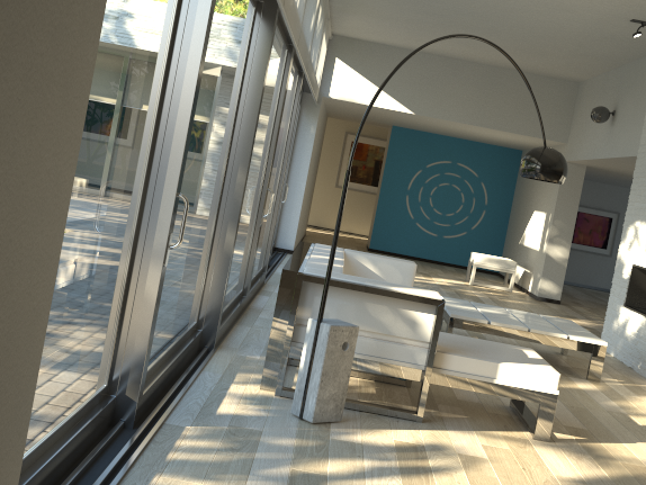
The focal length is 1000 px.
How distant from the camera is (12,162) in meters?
1.77

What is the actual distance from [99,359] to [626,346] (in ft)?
20.1

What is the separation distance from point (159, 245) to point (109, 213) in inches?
22.1

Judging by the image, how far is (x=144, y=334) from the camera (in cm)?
417

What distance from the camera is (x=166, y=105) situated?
410 cm

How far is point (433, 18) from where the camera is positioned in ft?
35.2

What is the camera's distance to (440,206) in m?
17.1

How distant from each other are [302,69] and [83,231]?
6428 millimetres

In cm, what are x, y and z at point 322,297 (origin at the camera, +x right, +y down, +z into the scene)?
(0, 26, 473)

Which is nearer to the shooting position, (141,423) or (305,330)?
(141,423)

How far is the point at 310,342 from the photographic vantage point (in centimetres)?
477

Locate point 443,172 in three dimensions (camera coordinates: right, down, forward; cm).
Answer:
(208, -120, 1702)

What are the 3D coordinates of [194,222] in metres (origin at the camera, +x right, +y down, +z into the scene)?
(-0.65, -0.10, 5.12)

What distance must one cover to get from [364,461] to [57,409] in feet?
4.63

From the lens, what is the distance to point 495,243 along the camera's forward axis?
17086 millimetres

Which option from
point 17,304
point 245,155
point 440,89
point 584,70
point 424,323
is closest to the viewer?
point 17,304

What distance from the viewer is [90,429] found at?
3794 millimetres

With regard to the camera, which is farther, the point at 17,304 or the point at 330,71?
the point at 330,71

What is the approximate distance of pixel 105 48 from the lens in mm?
3090

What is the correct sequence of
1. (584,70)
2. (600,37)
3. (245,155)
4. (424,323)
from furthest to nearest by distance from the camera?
1. (584,70)
2. (600,37)
3. (245,155)
4. (424,323)

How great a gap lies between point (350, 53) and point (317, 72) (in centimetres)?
153

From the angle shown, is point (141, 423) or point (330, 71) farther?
point (330, 71)

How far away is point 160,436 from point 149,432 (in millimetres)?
51
